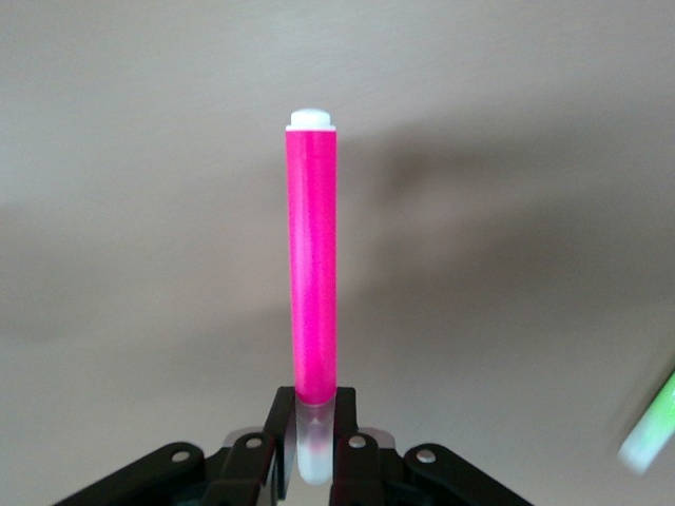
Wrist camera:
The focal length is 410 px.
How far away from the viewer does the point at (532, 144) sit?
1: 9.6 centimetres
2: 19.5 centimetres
2
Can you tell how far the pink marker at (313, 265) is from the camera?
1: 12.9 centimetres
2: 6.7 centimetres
1
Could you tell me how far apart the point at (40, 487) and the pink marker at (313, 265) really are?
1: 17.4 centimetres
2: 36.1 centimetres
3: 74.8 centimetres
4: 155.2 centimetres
2
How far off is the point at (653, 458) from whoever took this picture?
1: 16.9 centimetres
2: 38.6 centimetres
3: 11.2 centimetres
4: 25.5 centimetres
4
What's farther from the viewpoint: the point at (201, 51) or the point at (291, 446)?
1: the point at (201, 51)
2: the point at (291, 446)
1
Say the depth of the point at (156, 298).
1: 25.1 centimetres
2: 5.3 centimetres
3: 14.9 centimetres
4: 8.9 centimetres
1
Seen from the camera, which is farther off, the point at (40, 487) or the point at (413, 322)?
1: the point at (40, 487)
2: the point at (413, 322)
1
